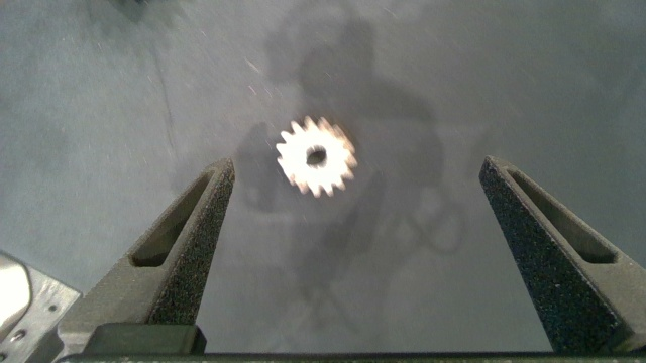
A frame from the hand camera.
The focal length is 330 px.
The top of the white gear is 0.023 m above the table.
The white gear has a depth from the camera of 0.194 m.
